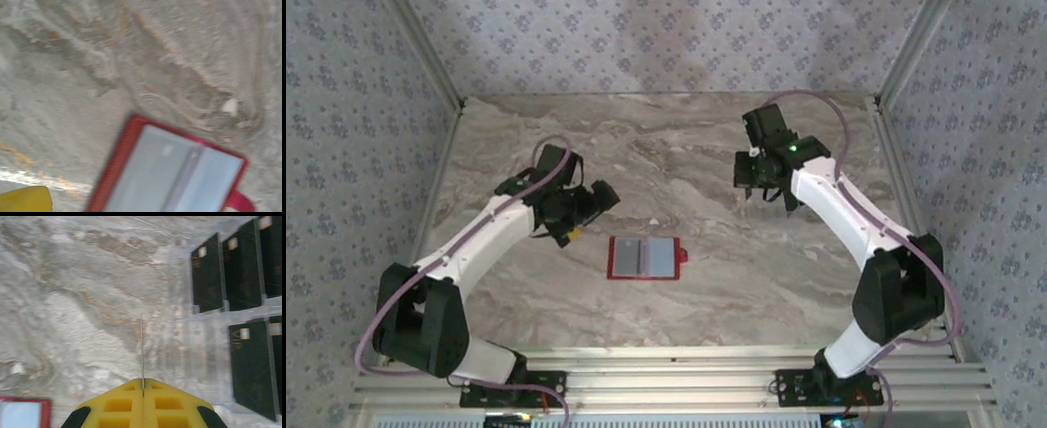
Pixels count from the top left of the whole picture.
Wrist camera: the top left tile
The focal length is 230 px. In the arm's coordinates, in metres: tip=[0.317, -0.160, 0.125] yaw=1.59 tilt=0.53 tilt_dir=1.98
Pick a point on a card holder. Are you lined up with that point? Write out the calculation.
Card holder: pixel (166, 185)
Where the gripper would land: (101, 125)
Gap right in the image: about 0.058 m
Gap up in the image: about -0.071 m
Image right, in the arm's axes = (cos(yaw), sin(yaw)) = (cos(1.59), sin(1.59)) = (-0.019, 1.000)
Image up, in the arm's axes = (-sin(yaw), cos(yaw)) = (-1.000, -0.019)
Move = gap right * image right + gap up * image up = 0.058 * (-0.019, 1.000) + (-0.071) * (-1.000, -0.019) = (0.070, 0.059) m
Goal = tip + move = (0.317, -0.160) + (0.070, 0.059) = (0.387, -0.101) m
Length of the move = sqrt(0.070^2 + 0.059^2) = 0.092 m
Lined up (within 0.02 m)? 0.092 >= 0.02, so no
